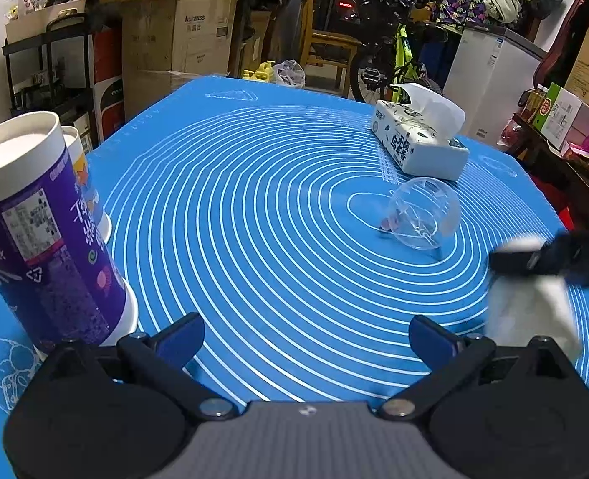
I need to know: is point (162, 86) nearer the camera than the blue mat located at (266, 219) is? Not visible? Then just say 'skip'. Nope
Is a tissue pack visible? Yep
Say how far point (259, 284) is from point (189, 207). Use a full sentence. The Euclidean distance from point (259, 284) to point (189, 207) measures 9.7 cm.
Camera-to-point (320, 21) range? Use a full sentence. From where the picture was taken, point (320, 21) is about 247.4 cm away.
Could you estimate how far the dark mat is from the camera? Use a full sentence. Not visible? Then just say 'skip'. skip
